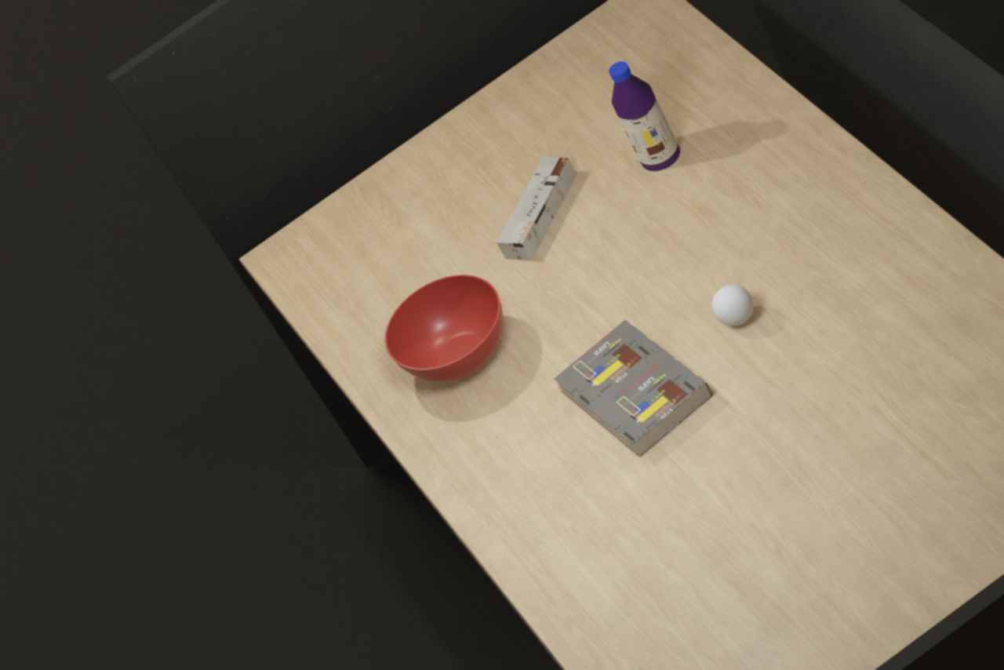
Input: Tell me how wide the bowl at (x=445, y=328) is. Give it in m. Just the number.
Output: 0.18
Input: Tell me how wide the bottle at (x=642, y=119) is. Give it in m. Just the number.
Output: 0.06
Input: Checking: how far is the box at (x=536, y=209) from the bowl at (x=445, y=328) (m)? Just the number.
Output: 0.23
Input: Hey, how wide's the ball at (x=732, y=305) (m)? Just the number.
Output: 0.05
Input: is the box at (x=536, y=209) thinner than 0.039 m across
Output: no
